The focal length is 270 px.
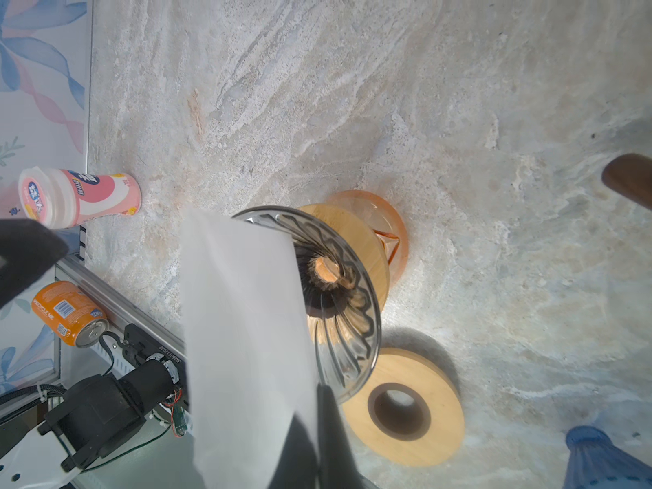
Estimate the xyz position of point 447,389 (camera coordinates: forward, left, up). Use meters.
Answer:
(0.258, -0.111, -0.126)

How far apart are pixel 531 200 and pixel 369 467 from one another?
0.33m

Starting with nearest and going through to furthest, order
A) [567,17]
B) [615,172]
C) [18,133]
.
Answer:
[615,172], [567,17], [18,133]

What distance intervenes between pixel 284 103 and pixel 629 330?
1.155ft

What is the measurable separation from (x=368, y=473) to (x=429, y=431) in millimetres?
126

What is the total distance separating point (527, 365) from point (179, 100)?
1.501ft

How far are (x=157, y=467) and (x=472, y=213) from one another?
2.165ft

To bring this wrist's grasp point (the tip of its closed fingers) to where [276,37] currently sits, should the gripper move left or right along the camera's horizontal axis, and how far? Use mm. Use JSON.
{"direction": "left", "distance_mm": 47}

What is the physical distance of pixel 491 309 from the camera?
25.6cm

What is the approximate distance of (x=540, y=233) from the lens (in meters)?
0.23

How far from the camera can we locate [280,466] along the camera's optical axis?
0.205ft

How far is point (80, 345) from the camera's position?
17.24 inches

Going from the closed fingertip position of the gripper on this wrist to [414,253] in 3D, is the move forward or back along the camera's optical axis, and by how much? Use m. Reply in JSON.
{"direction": "forward", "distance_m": 0.175}

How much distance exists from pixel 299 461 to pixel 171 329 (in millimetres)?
436

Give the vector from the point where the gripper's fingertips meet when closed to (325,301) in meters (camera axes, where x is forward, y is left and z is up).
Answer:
(0.111, -0.004, 0.010)

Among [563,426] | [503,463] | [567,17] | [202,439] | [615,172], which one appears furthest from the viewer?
[503,463]

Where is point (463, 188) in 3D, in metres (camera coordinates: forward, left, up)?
(0.245, -0.119, 0.046)

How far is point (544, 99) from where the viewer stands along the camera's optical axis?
214 mm

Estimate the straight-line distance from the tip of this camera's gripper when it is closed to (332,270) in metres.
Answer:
0.12

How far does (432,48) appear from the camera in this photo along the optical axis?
0.23 m

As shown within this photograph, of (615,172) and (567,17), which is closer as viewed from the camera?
(615,172)

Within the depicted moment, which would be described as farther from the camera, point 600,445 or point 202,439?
point 600,445

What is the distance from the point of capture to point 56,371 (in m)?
0.58

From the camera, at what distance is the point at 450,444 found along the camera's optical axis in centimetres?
26.8

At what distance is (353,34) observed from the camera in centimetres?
25.0

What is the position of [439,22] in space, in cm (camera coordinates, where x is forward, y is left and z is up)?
(22.7, -9.2, 17.0)

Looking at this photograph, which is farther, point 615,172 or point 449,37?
point 449,37
